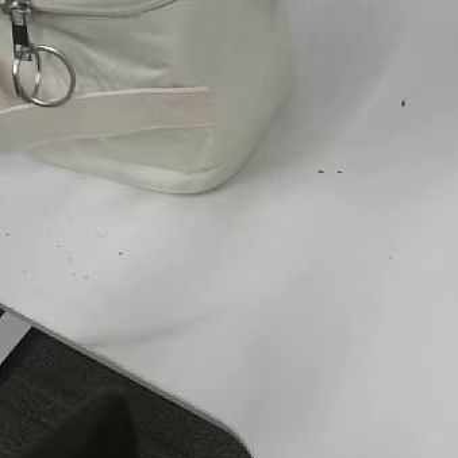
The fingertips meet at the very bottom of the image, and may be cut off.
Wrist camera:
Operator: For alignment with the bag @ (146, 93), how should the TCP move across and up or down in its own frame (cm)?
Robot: Left by 7.5 cm, up by 3.0 cm
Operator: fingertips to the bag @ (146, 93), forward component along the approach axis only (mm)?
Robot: About 239 mm
